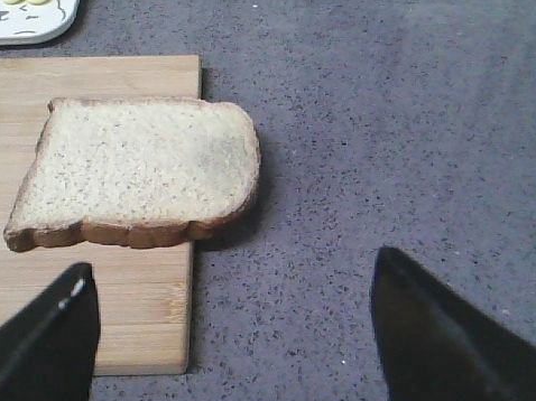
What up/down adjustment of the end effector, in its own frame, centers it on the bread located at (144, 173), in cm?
down by 5.9

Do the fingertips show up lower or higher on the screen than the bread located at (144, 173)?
lower

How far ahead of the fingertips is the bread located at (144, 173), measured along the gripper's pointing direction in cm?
20.4

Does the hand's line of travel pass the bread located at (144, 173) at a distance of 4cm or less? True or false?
false

